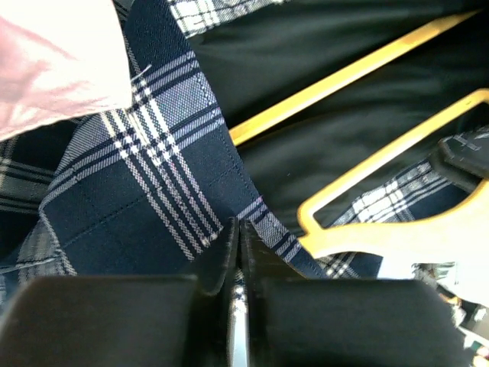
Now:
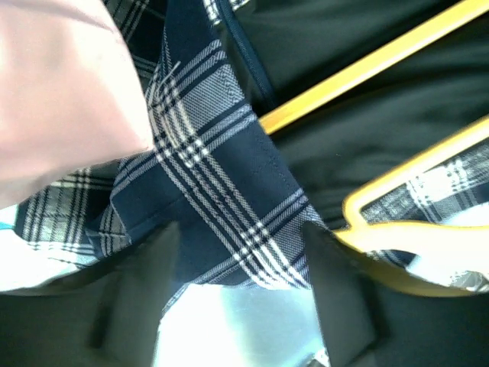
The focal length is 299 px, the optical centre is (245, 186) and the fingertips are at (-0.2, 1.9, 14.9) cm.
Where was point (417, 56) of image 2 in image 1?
[347, 90]
